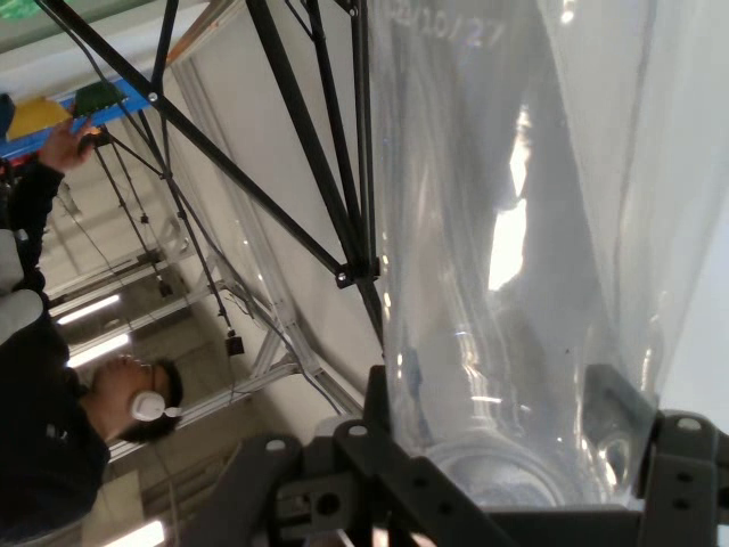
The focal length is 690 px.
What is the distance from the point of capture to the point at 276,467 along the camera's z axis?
0.396 ft

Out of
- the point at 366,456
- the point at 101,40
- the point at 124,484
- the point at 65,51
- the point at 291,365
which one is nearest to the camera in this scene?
the point at 366,456

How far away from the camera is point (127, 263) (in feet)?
16.334

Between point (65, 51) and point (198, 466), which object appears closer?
point (65, 51)

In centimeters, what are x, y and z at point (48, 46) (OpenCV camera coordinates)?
(-48.5, -35.1, 106.7)

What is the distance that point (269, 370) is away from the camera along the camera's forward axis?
2.985m

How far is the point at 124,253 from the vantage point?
4967mm

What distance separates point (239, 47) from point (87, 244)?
10.782 ft

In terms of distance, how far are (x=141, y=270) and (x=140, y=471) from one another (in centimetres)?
141.9

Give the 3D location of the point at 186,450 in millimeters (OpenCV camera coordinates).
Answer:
(-1107, 1096, 4308)

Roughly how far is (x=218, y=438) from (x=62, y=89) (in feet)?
10.153

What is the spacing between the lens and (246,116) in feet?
7.533

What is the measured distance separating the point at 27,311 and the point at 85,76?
51.6 cm

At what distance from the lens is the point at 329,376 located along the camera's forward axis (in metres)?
2.889

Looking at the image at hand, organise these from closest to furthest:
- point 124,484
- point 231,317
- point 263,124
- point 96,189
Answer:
point 263,124, point 231,317, point 124,484, point 96,189

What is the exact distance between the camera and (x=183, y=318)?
15.954ft

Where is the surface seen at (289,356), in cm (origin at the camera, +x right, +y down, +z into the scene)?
(-32.0, 35.1, 295.8)

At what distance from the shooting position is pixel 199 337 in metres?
4.792

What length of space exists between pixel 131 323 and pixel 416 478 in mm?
5124

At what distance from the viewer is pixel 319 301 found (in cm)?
257.5

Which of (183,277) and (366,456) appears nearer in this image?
(366,456)

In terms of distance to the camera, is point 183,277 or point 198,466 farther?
point 183,277

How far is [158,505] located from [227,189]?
8.015 feet
